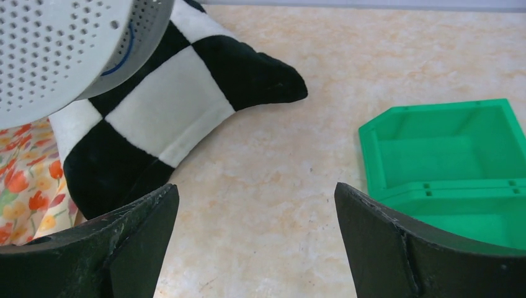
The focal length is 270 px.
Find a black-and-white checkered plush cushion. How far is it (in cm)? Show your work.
Position in the image: (128, 131)
Edges: (61, 159), (246, 45)
Size in the image = √((246 − 61)² + (159 − 45)²) = 217 px
Actual size ≈ 31.9 cm
Depth = focal length × actual size / size in the image = 270 × 31.9 / 217 = 39.7 cm
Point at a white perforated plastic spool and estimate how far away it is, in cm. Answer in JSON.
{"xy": [64, 40], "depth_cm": 11.7}
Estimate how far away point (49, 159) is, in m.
0.45
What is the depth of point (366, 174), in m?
0.39
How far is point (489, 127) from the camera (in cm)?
36.4
